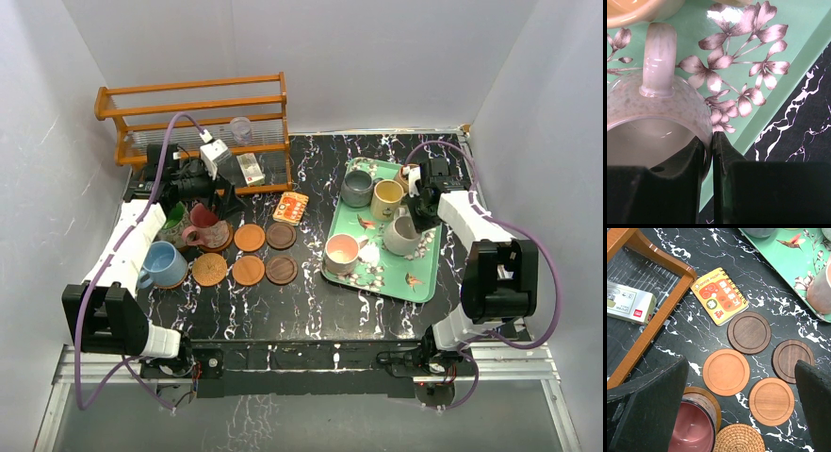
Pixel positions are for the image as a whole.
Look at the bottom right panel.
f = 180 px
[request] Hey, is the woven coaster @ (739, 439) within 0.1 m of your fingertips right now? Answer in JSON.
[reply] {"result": false}
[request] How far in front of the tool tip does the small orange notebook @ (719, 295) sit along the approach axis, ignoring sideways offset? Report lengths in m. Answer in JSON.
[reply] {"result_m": 0.23}
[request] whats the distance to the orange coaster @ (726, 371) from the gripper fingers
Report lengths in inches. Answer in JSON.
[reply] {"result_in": 8}
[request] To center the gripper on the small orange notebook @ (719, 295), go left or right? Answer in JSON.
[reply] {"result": "left"}
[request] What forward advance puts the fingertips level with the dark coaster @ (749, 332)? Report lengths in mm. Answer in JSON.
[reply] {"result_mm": 170}
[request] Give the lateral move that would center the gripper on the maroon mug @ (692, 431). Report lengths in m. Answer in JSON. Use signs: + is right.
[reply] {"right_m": -0.09}
